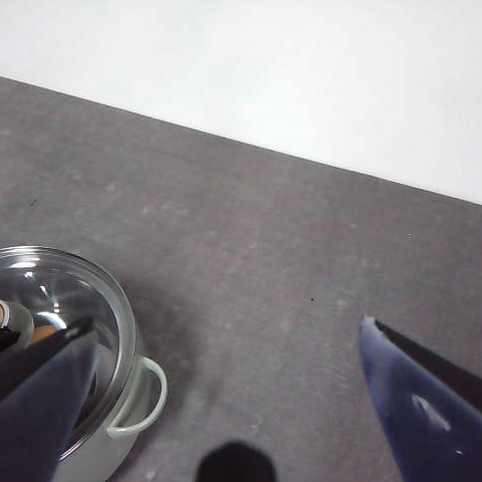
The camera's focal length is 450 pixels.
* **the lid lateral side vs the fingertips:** left
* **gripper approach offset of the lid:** 13 inches
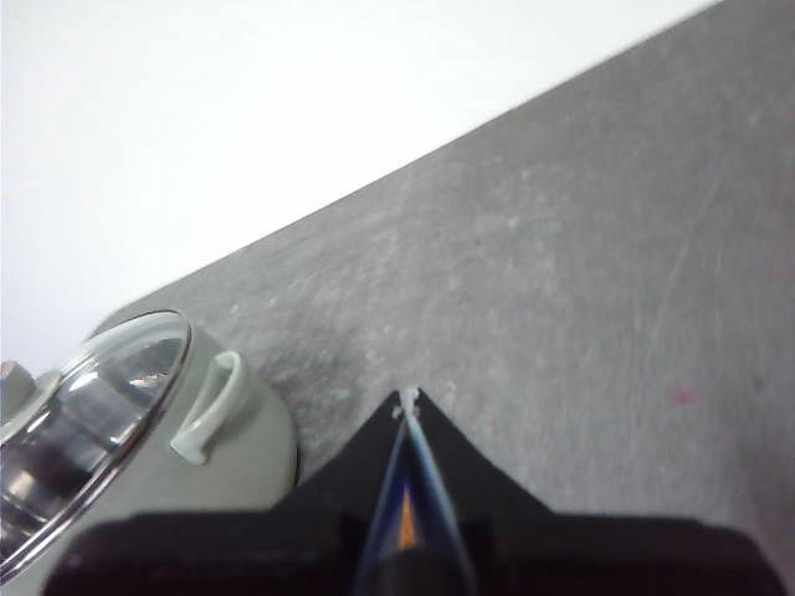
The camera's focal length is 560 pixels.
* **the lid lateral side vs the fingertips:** left
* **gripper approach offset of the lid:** 11 inches
